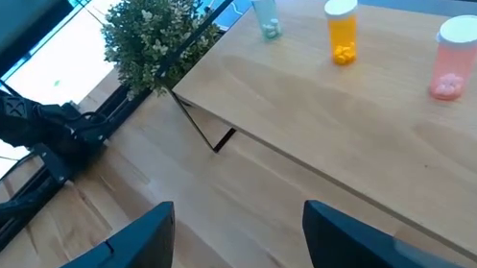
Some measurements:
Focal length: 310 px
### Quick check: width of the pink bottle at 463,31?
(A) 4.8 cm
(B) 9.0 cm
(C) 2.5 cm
C

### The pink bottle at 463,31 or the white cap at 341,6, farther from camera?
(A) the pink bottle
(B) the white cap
B

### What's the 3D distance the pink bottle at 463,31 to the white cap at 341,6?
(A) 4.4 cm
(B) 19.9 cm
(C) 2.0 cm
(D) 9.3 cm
D

